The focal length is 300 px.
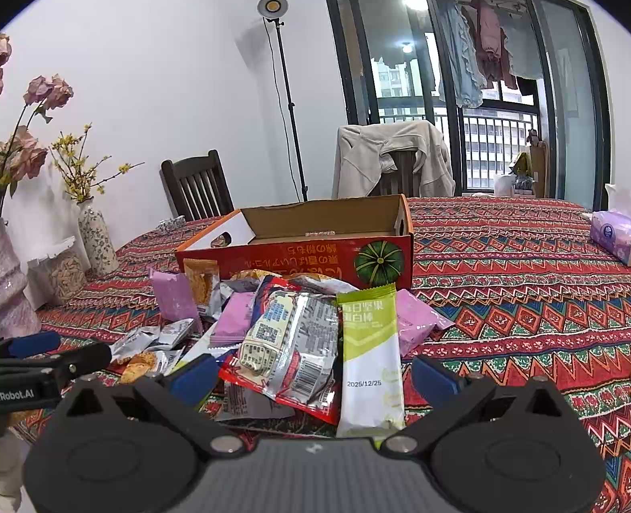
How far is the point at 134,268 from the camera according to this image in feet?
1.92

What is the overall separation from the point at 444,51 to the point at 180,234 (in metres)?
2.10

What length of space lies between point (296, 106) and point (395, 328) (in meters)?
1.88

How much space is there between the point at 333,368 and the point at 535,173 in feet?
13.39

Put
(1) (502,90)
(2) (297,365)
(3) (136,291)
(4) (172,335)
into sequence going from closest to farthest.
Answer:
1. (2) (297,365)
2. (4) (172,335)
3. (3) (136,291)
4. (1) (502,90)

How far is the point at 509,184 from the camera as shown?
3.15 meters

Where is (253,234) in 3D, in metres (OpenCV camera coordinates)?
(-0.129, -0.046, 0.613)

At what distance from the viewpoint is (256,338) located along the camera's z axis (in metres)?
0.21

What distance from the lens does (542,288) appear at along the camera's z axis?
29.8cm

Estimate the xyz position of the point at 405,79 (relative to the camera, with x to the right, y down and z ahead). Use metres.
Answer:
(0.654, -1.330, 1.861)

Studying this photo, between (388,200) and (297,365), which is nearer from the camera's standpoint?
(297,365)

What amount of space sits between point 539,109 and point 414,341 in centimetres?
431.3

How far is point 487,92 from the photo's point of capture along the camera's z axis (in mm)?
2878

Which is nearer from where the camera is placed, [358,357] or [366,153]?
[358,357]

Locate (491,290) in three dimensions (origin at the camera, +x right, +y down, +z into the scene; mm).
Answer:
(215, 36, 316)

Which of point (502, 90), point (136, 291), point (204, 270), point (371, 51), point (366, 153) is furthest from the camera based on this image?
point (502, 90)

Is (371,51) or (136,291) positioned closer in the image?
(136,291)

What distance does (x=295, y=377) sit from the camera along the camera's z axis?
0.20 meters

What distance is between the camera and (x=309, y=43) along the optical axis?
1.67m

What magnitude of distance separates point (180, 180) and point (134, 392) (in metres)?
1.14

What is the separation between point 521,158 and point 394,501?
428.2 cm

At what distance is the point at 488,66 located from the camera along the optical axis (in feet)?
7.52

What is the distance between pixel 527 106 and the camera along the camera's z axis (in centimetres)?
279.9
